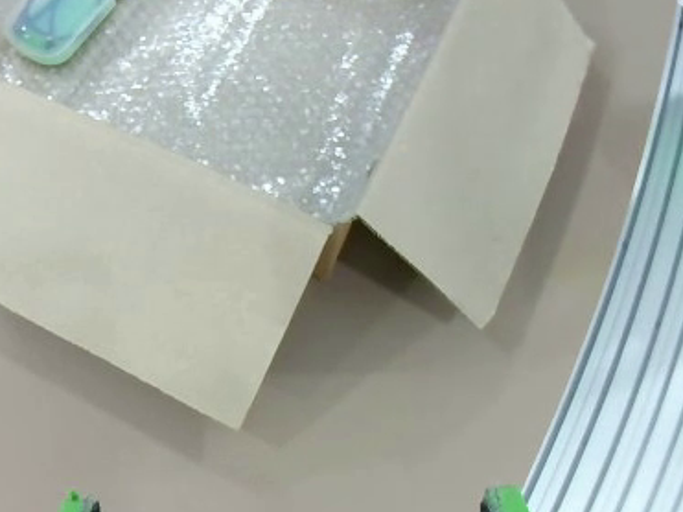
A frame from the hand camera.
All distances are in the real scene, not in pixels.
Query: Point (x=227, y=131) and point (x=26, y=58): distance? No need to be exact.
Result: 17 centimeters
Query: Of the two, point (x=514, y=444) and point (x=584, y=137), which is closest to the camera?
Result: Point (x=514, y=444)
Query: Please tell me the depth of point (x=656, y=273) as seen from the camera. No need to be exact.
Result: 61 centimeters
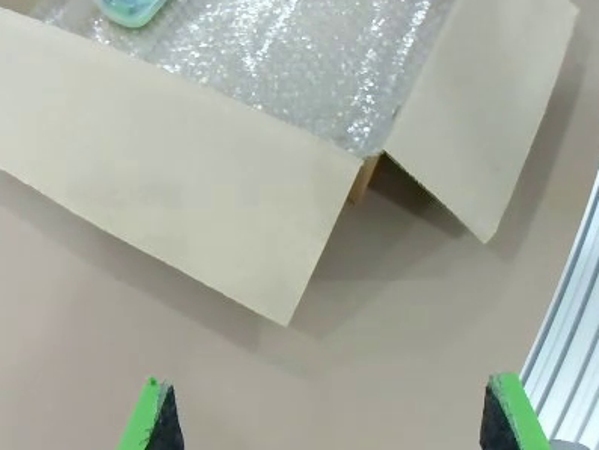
Query: Point (x=497, y=92) and point (x=540, y=162): distance? No need to be exact.
Result: 10 centimeters
Query: Of the two, point (x=52, y=210) and point (x=543, y=403), which is closest to the camera?
Result: Point (x=52, y=210)
Query: Please tell me the depth of point (x=497, y=92) as seen from the camera. No need to be exact.
Result: 37 centimeters
